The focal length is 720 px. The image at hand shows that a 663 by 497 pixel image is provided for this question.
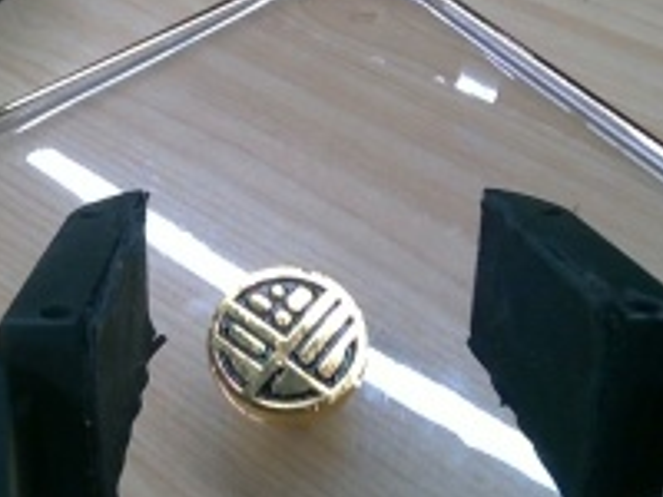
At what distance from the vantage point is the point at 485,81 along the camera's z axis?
0.23 metres

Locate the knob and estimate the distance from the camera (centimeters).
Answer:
(290,339), 14.8 centimeters

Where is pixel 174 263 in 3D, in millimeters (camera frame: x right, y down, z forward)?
(-43, 4, 191)

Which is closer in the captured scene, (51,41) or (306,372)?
(306,372)

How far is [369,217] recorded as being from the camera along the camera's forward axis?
0.20m

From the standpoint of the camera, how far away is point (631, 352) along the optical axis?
7.5cm

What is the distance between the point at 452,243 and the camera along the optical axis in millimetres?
198

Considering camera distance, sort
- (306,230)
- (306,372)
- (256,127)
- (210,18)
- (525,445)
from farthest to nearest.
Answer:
(210,18)
(256,127)
(306,230)
(525,445)
(306,372)

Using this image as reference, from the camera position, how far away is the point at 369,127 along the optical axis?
220 mm

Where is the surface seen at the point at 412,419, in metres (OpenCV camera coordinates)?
(0.018, 0.039, 0.171)

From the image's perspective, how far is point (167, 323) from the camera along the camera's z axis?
182 millimetres

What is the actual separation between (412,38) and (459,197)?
0.07m

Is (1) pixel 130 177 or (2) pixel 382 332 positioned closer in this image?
(2) pixel 382 332

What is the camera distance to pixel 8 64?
23.2 centimetres

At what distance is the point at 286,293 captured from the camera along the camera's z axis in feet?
0.50

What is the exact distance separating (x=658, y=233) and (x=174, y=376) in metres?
0.13

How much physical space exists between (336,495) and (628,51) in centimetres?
17.1

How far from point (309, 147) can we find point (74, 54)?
9.1cm
